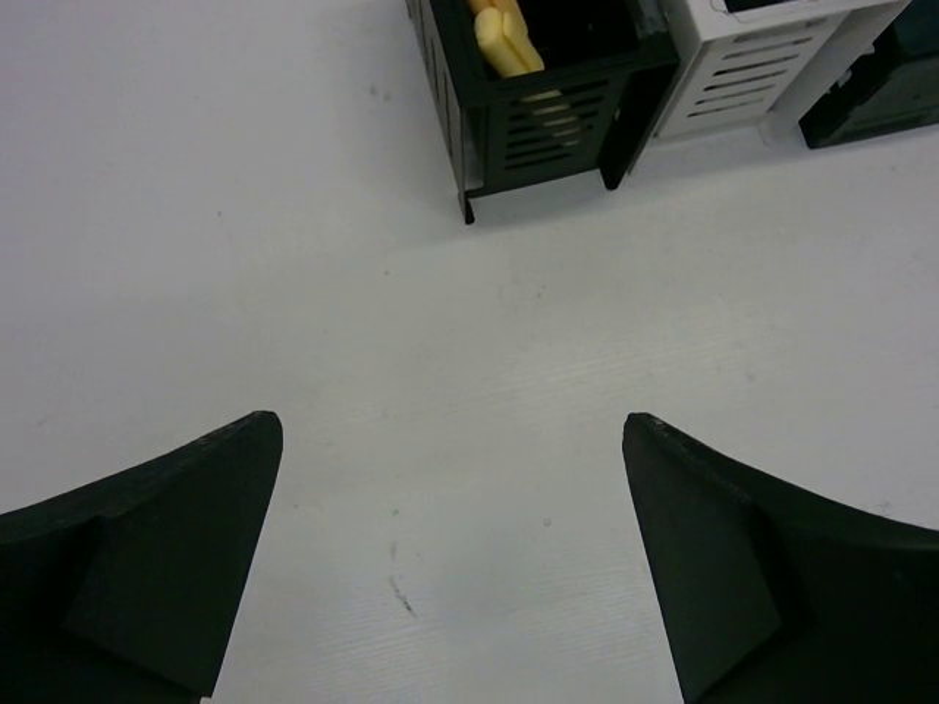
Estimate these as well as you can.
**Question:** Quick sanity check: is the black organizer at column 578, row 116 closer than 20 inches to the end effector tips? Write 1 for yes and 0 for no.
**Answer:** 1

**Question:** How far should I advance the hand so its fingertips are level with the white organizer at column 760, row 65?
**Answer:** roughly 9.5 inches

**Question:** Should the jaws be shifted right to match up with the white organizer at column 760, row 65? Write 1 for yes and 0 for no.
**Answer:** 1

